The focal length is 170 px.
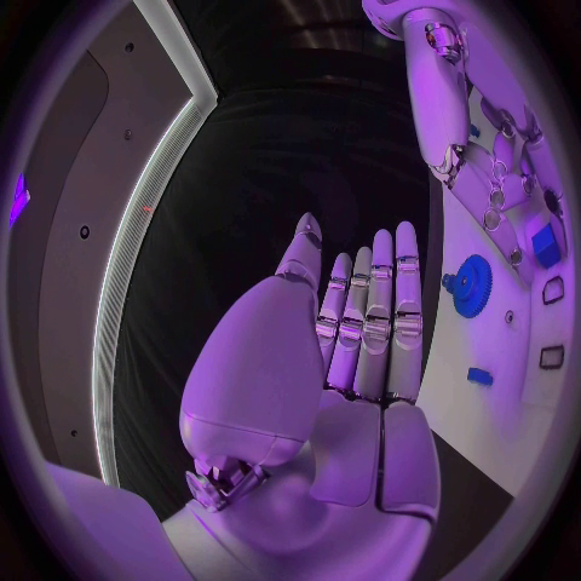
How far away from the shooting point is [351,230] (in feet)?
1.829

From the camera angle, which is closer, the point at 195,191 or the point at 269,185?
the point at 269,185

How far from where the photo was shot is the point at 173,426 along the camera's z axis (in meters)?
0.606

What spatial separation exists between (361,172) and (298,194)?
0.277 metres

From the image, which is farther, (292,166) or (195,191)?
(195,191)

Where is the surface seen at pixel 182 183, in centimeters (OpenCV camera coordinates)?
(-75.4, -58.2, 88.2)

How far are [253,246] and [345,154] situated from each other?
0.520 meters

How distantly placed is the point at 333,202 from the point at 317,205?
0.201ft

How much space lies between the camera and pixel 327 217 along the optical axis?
0.588 meters

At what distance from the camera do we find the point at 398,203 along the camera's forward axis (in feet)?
1.734

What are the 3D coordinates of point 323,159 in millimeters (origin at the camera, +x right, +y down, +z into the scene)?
(135, -465, 639)

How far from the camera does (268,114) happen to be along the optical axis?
0.795 metres

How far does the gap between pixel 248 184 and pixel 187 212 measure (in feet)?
1.367

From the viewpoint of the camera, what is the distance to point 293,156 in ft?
2.227

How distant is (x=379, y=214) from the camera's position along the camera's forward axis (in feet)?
1.774

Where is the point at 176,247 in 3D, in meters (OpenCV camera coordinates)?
(-0.655, -0.192, 0.776)

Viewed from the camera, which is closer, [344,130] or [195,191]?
[344,130]

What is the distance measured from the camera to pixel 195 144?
0.951 metres

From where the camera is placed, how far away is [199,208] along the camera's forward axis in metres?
0.776

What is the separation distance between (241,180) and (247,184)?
50mm

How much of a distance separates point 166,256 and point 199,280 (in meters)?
0.344
